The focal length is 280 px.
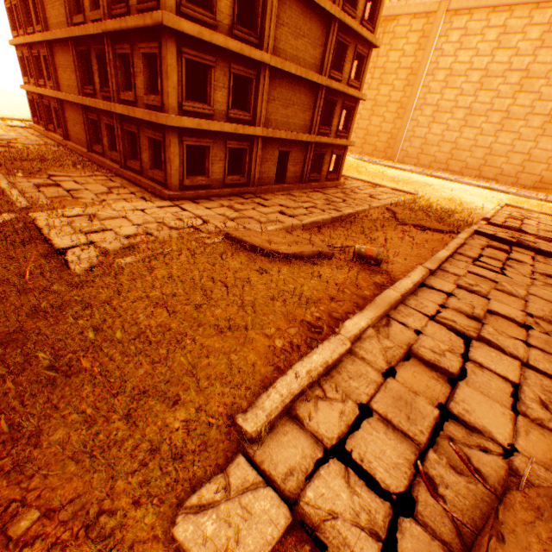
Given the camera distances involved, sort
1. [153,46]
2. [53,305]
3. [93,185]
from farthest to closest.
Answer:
[93,185] > [153,46] > [53,305]

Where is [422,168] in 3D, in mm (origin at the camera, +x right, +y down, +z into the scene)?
(20525, -15076, 38750)

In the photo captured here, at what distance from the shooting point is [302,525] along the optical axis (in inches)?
109

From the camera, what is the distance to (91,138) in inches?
695

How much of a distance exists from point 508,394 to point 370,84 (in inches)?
1953

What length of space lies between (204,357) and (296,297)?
2342 mm

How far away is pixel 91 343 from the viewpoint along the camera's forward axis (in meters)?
4.66

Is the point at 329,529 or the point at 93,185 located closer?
the point at 329,529

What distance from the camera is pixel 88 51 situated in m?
14.6

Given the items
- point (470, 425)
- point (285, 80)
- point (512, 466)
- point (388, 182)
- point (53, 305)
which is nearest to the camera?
point (512, 466)

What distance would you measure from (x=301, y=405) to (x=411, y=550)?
1.69 meters

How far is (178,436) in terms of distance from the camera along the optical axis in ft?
10.5

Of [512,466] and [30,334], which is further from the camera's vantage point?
[30,334]

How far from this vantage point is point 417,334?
5648 mm

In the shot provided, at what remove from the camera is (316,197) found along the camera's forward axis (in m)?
17.6

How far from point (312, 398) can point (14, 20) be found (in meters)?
36.4

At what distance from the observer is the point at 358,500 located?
2.90 metres

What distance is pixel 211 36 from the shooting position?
10.9 m

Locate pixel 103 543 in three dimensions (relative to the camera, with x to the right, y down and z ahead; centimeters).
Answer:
(-157, 242, 250)

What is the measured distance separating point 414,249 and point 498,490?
9.67m

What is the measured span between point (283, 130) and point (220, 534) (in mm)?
17621

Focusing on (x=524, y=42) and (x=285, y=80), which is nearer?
(x=285, y=80)

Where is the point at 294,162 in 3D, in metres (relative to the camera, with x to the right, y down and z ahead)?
(1.22, -7.48, 18.20)
